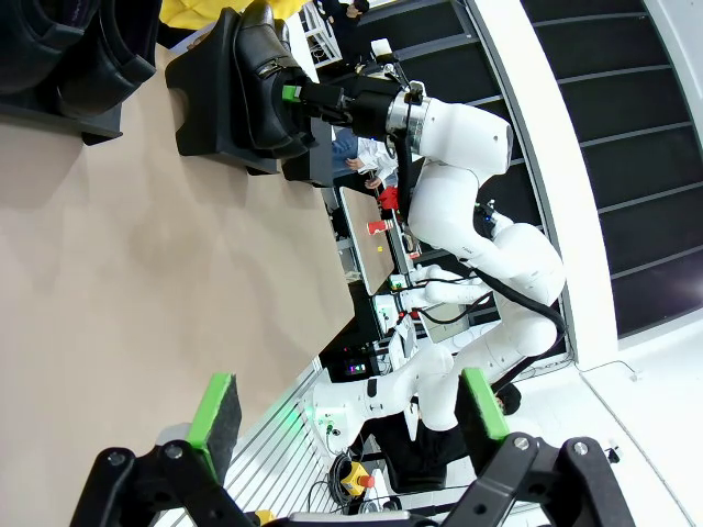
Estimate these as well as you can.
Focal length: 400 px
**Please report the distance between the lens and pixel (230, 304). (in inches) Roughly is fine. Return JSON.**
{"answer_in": 22}

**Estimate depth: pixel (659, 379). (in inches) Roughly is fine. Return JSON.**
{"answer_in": 120}

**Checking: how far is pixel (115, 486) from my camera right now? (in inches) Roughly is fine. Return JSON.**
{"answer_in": 3}

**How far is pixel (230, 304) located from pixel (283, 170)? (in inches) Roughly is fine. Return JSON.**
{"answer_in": 18}

